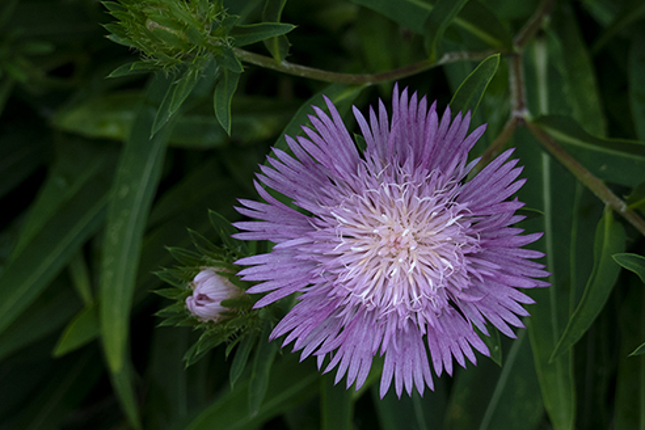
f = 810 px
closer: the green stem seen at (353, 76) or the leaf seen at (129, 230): green stem
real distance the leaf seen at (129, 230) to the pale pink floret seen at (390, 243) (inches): 4
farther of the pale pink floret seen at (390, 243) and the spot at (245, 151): spot at (245, 151)
